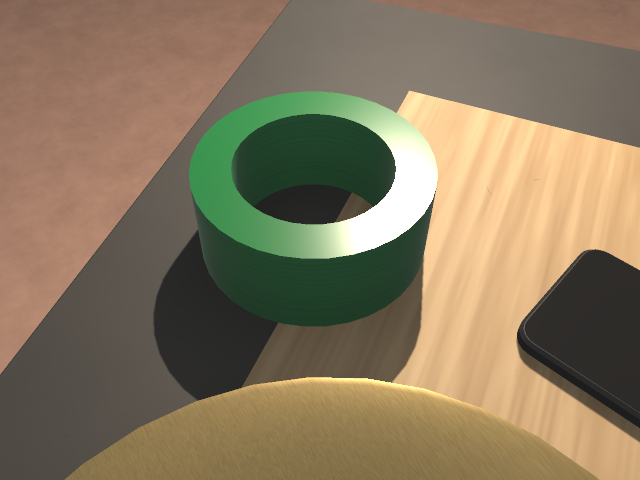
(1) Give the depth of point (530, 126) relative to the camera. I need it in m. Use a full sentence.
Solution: From the viewpoint of this photo, point (530, 126) is 0.404 m away.
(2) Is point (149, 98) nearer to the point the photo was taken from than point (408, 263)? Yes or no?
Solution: no
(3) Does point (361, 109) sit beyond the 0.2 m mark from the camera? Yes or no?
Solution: yes
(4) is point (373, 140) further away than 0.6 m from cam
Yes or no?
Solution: no
